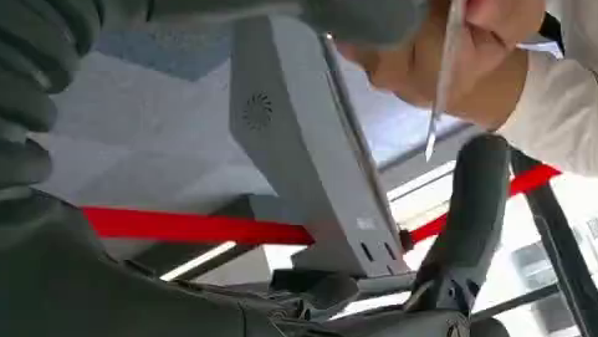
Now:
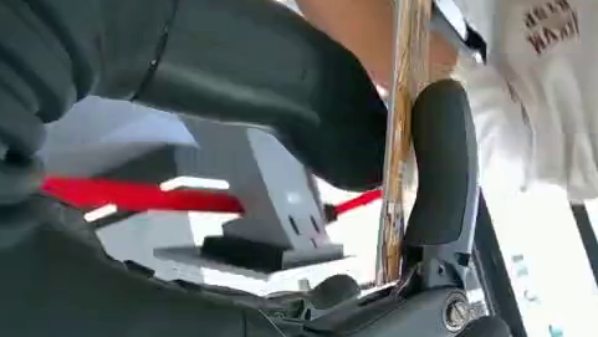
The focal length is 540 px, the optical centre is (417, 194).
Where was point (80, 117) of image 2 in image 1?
[156, 172]
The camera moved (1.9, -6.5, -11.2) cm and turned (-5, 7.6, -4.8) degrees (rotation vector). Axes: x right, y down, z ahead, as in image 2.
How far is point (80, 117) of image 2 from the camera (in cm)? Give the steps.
Same point in image 1: (156, 172)
Lens distortion: small
Corrected for the turn = (156, 172) rotated by (5, -7.6, 4.8) degrees = (63, 94)
Shift in y = 94 - 117 = -23 px
Pixels from centre = 94 - 194 = -100 px
Depth = (focal length * move down - pixels from centre * move ahead) / shift = (540 * (-6.5) - (-100) * (-11.2)) / (-23) = (-3510 - 1120) / (-23) = -4630 / (-23) = 201.3 cm
